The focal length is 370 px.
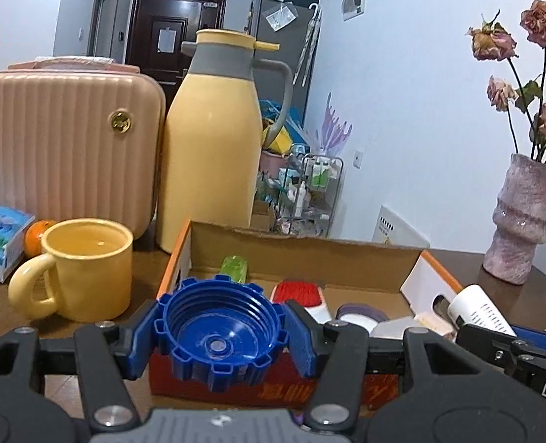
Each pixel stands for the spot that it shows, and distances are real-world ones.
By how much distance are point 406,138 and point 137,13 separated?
155.53 inches

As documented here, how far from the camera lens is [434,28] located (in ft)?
4.085

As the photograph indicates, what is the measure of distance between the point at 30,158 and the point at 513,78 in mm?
1180

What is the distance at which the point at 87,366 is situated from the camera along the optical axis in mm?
73

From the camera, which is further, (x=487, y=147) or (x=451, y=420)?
(x=487, y=147)

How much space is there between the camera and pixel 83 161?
42.1 centimetres

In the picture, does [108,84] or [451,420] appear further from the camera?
[108,84]

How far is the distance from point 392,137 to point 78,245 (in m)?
1.506

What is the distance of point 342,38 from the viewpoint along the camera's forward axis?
2.234 meters

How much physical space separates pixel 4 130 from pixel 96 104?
138 millimetres

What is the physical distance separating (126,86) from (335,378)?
0.426 meters

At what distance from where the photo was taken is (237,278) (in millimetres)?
416

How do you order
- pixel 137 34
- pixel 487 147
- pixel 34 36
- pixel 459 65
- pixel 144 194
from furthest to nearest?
pixel 137 34
pixel 34 36
pixel 459 65
pixel 487 147
pixel 144 194

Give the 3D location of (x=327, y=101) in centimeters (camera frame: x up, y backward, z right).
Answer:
(83.3, -249.2, 39.6)

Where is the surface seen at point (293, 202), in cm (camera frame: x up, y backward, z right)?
(11.2, -221.7, 12.5)

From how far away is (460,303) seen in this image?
212 mm

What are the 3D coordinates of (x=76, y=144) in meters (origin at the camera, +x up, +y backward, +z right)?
(0.098, -0.411, -0.245)

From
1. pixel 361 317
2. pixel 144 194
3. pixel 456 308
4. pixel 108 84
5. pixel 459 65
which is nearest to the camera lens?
pixel 456 308

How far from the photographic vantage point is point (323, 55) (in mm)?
2621

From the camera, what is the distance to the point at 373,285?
50.1cm

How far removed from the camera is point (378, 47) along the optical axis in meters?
1.738

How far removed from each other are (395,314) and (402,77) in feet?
4.493

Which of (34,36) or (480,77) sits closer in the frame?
(480,77)
